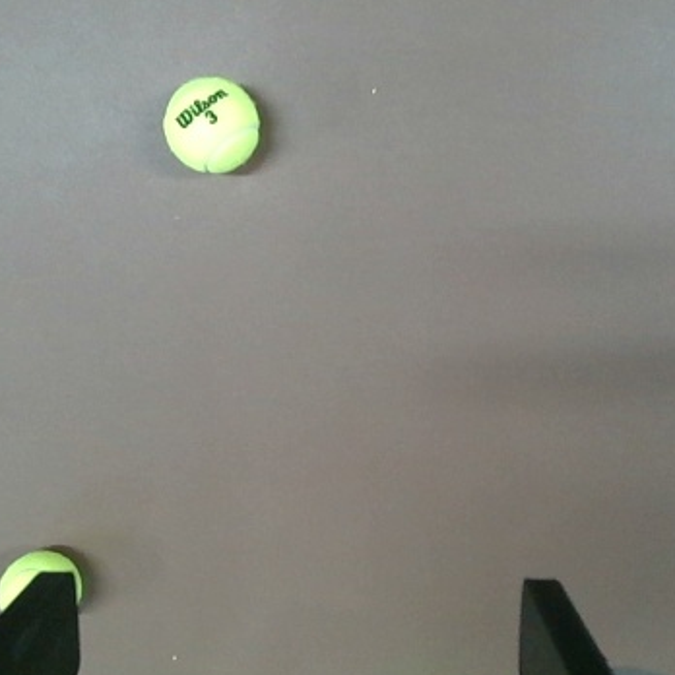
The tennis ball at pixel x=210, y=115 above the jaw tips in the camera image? Yes.
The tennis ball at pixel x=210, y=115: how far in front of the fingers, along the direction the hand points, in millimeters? Around 377 millimeters to go.
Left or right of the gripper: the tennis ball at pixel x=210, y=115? Left, no doubt.
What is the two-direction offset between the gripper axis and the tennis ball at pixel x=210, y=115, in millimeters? Shift 86 millimeters to the left and 184 millimeters up.
